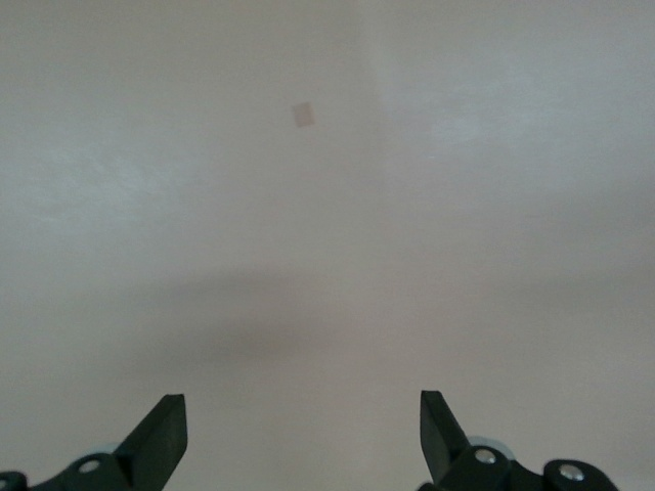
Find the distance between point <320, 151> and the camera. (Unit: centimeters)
53.2
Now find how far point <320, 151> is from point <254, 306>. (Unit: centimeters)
23.6
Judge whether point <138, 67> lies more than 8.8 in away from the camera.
Yes
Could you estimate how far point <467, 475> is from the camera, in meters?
0.098
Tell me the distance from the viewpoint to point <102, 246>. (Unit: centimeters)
56.9
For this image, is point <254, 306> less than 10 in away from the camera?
No
